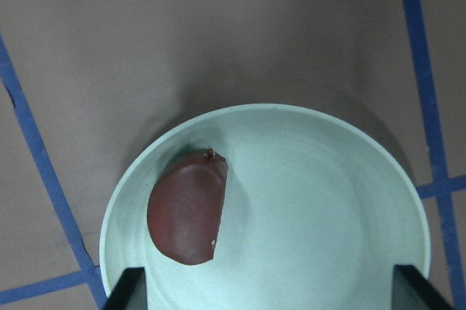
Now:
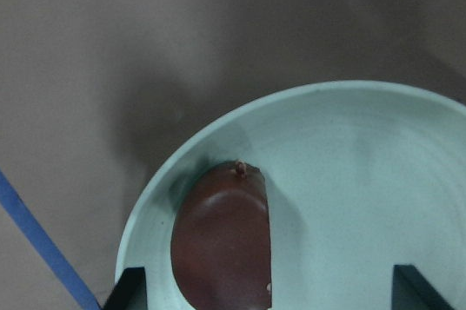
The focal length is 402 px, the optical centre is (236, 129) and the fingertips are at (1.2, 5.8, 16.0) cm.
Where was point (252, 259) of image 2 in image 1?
[204, 218]
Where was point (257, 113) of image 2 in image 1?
[229, 117]
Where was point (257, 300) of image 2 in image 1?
[203, 251]
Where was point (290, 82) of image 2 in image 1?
[259, 99]
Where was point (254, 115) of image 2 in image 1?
[227, 118]
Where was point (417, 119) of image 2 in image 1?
[345, 145]
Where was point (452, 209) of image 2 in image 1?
[363, 220]
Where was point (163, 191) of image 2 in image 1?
[152, 161]
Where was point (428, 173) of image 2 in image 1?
[349, 188]
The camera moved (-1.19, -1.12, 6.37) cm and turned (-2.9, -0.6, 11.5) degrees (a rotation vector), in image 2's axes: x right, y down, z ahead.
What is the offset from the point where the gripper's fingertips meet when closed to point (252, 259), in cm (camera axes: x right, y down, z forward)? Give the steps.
Match in image 1: (204, 218)
Lens distortion: small
With the camera's turn undone = (204, 218) rotated by (2.9, 0.6, -11.5) degrees = (225, 201)
Parallax in y = 201 - 259 = -58 px
Pixels from centre = 201 - 129 = 72 px
Depth = (focal length · move down - pixels from centre · move ahead) / parallax = (402 · (-1.12) - 72 · 6.37) / (-58) = (-450.24 - 458.64) / (-58) = -908.88 / (-58) = 15.7 cm
Right of the camera = (x - centre x) · depth / focal length = (252 - 236) · 15.7 / 402 = 0.6 cm
Down from the camera = (y - centre y) · depth / focal length = (259 - 129) · 15.7 / 402 = 5.1 cm
Offset = (right, down, depth) - fingertips = (0.6, 5.1, 15.7) - (1.2, 5.8, 16.0) = (-0.6, -0.7, -0.3) cm
Would the fingertips close on that exact spot? yes
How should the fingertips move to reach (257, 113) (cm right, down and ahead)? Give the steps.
Match in image 1: (229, 117)
Lens distortion: small
With the camera's turn undone = (229, 117) rotated by (2.9, 0.6, -11.5) degrees = (229, 98)
Parallax in x = 229 - 257 = -28 px
Pixels from centre = 229 - 236 = -7 px
Depth = (focal length · move right - pixels from centre · move ahead) / parallax = (402 · (-1.19) - (-7) · 6.37) / (-28) = (-478.38 - (-44.59)) / (-28) = -433.79 / (-28) = 15.5 cm
Right of the camera = (x - centre x) · depth / focal length = (257 - 236) · 15.5 / 402 = 0.8 cm
Down from the camera = (y - centre y) · depth / focal length = (113 - 129) · 15.5 / 402 = -0.6 cm
Offset = (right, down, depth) - fingertips = (0.8, -0.6, 15.5) - (1.2, 5.8, 16.0) = (-0.4, -6.4, -0.5) cm
Would the fingertips close on that exact spot? no
